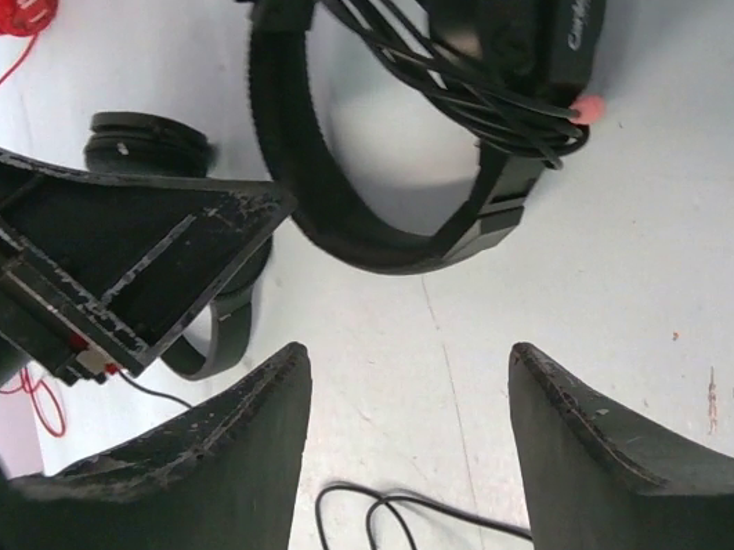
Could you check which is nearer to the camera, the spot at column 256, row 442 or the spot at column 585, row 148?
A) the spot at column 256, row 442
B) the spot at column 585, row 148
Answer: A) the spot at column 256, row 442
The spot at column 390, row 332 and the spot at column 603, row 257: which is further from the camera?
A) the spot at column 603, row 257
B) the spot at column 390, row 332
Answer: B) the spot at column 390, row 332
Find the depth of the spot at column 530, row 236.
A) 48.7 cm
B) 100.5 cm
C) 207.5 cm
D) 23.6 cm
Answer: D) 23.6 cm
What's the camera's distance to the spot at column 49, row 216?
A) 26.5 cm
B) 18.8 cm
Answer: B) 18.8 cm
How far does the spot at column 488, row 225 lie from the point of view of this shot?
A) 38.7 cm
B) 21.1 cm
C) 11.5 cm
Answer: B) 21.1 cm
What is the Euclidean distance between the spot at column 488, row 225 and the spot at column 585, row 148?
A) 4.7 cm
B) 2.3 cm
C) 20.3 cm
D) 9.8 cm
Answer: A) 4.7 cm
